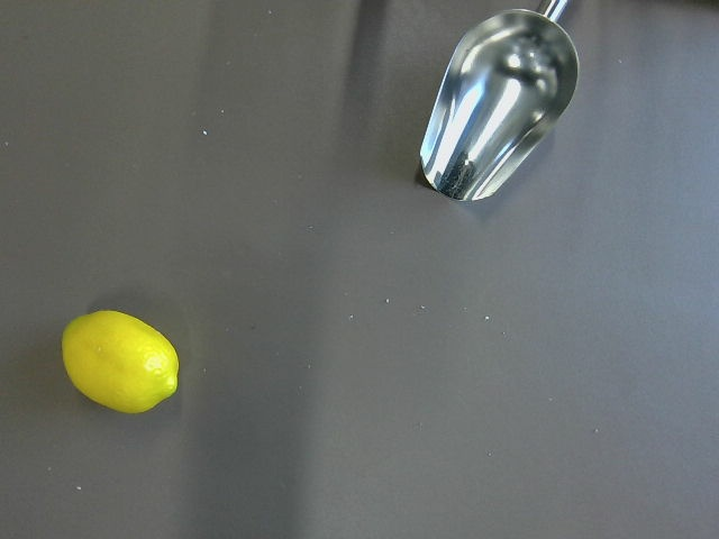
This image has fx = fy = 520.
Q1. what depth is the spot at pixel (621, 44) at
Report lengths in m. Use a full sentence.
A1. The range from the camera to the spot at pixel (621, 44) is 0.42 m.

Q2. Estimate the camera's range to the spot at pixel (654, 38). Report lengths in m. Use a full sentence.
A2. From the lens, the spot at pixel (654, 38) is about 0.42 m away.

Q3. What is the true 3D distance from the spot at pixel (582, 233) to the spot at pixel (34, 383), in m? Use a full sentence.
A3. The spot at pixel (34, 383) lies at a distance from the spot at pixel (582, 233) of about 0.45 m.

Q4. How long would a straight line from the spot at pixel (654, 38) to the spot at pixel (608, 155) be, in m? Use a full sentence.
A4. From the spot at pixel (654, 38) to the spot at pixel (608, 155) it is 0.11 m.

Q5. What's the range from the camera to the spot at pixel (631, 405), in m? Use a full sentence.
A5. From the look of it, the spot at pixel (631, 405) is 0.40 m from the camera.

Q6. How far away from the viewer does the spot at pixel (34, 383) sit, in m? Use a full sentence.
A6. The distance from the camera to the spot at pixel (34, 383) is 0.41 m.

Q7. In this picture, how far from the camera is the spot at pixel (140, 255), in m? Use a full sentence.
A7. In this image, the depth of the spot at pixel (140, 255) is roughly 0.42 m.

